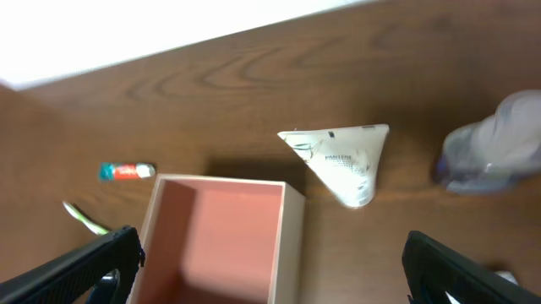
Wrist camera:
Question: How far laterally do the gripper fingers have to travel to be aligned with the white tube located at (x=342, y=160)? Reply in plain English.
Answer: Maybe 59 mm to the right.

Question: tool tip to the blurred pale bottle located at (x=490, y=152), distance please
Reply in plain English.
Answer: It's 226 mm.

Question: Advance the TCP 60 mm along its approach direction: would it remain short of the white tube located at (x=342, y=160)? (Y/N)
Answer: Y.

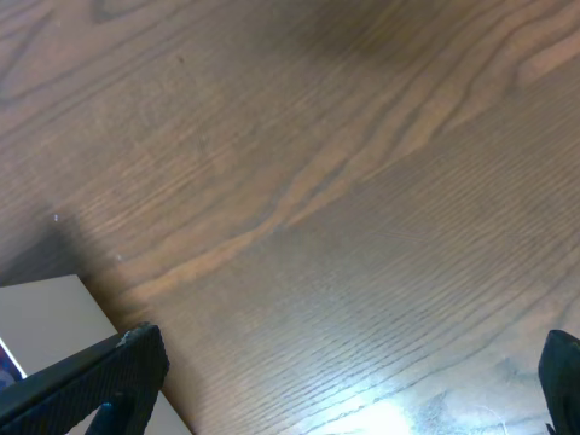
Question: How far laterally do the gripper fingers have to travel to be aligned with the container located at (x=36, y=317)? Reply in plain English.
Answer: Maybe 233 mm to the left.

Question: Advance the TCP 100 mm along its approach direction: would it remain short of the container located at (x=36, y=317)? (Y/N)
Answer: Y.

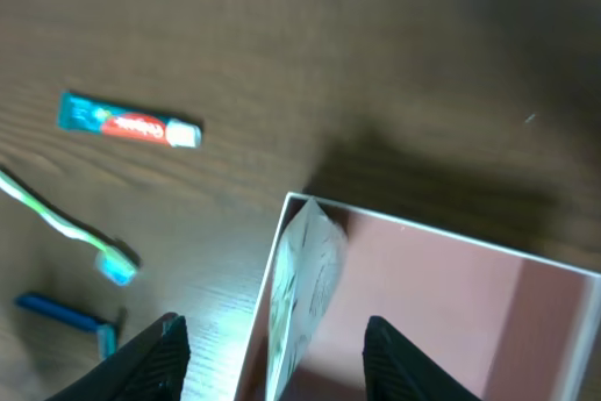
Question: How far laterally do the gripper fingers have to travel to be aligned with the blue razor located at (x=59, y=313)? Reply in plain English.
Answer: Maybe 206 mm to the left.

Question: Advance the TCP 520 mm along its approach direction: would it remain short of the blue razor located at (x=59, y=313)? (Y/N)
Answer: N.

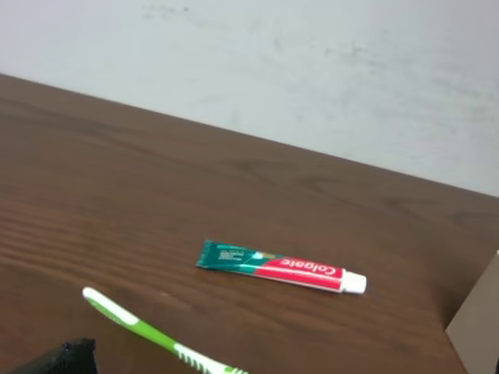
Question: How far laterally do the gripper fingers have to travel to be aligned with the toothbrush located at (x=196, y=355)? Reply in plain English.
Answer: Maybe 61 mm to the left.

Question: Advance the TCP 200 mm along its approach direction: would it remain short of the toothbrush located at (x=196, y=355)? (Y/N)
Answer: N.

